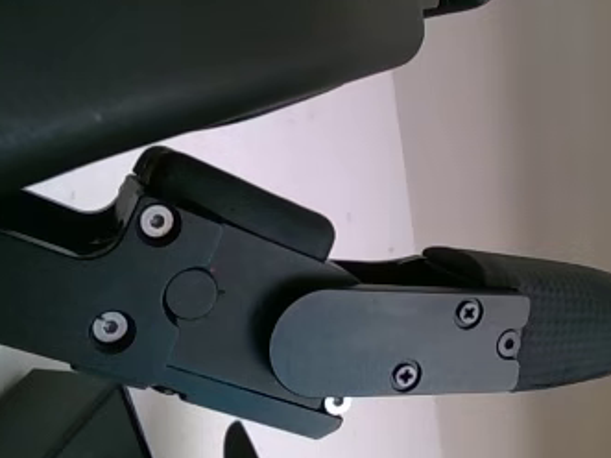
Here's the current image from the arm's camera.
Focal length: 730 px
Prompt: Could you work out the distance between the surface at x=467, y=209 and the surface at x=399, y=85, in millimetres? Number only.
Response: 127

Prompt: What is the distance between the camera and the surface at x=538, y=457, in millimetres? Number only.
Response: 768

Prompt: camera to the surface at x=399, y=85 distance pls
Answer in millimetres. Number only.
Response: 601

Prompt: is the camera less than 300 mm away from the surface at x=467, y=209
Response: no

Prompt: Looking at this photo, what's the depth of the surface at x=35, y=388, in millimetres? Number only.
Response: 224

